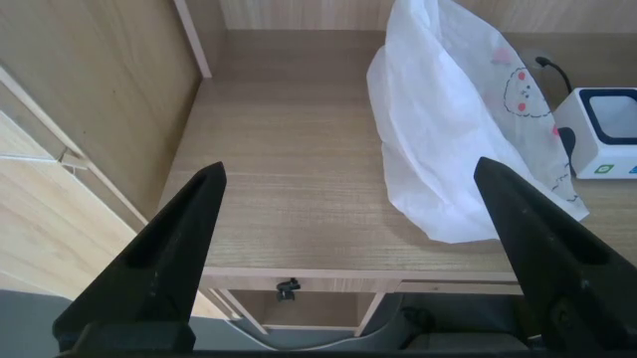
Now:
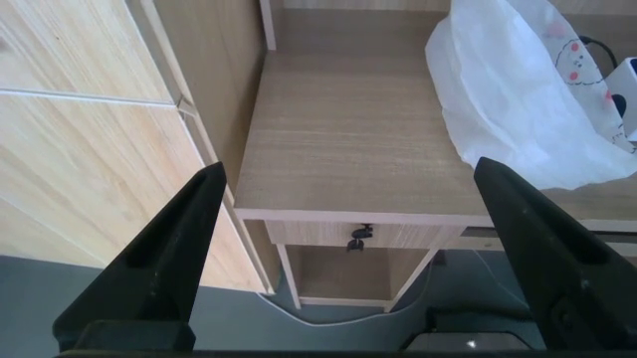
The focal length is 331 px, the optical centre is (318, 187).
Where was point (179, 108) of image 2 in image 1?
[63, 163]
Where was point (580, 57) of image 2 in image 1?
[527, 87]
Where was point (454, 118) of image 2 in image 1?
[390, 157]
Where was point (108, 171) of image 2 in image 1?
[18, 217]
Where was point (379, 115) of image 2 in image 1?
[313, 152]
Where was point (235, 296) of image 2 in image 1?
[200, 322]
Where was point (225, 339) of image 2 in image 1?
out of view
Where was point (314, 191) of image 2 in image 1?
[229, 243]
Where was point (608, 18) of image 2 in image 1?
[568, 38]
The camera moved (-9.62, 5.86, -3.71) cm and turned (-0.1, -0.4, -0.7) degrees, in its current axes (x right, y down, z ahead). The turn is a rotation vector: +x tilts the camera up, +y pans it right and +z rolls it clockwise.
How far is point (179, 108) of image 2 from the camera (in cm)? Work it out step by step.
In image 1: (63, 163)
Lens distortion: small
Without the rotation = (63, 163) rotated by (0.1, 0.4, 0.7) degrees = (67, 159)
Disparity in x = 67 − 179 = -112 px
Pixels from centre = 67 − 318 = -251 px
Depth = (focal length × move right − pixels from centre × move ahead) / disparity = (331 × (-9.62) − (-251) × (-3.71)) / (-112) = (-3184.22 − 931.21) / (-112) = -4115.43 / (-112) = 36.7 cm
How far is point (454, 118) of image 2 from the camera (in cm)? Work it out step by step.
In image 1: (390, 157)
Lens distortion: small
Without the rotation = (390, 157) rotated by (0.1, 0.4, 0.7) degrees = (393, 157)
Disparity in x = 393 − 454 = -61 px
Pixels from centre = 393 − 318 = 75 px
Depth = (focal length × move right − pixels from centre × move ahead) / disparity = (331 × (-9.62) − 75 × (-3.71)) / (-61) = (-3184.22 − (-278.25)) / (-61) = -2905.97 / (-61) = 47.6 cm
